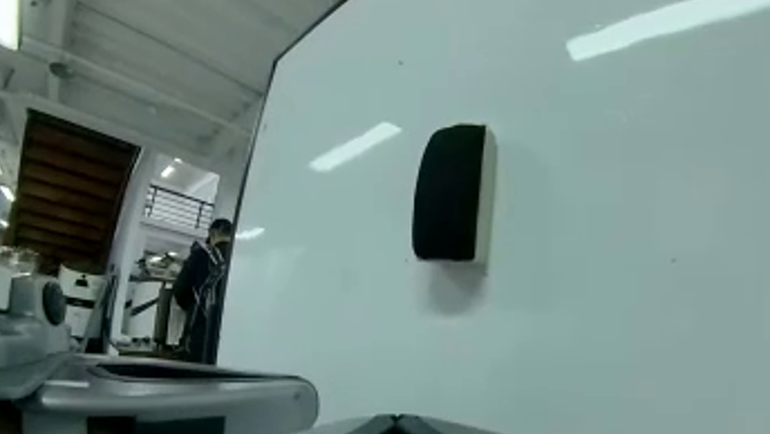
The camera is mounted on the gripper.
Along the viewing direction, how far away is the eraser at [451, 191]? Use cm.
23.8 centimeters
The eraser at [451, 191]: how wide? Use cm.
5.8 centimeters
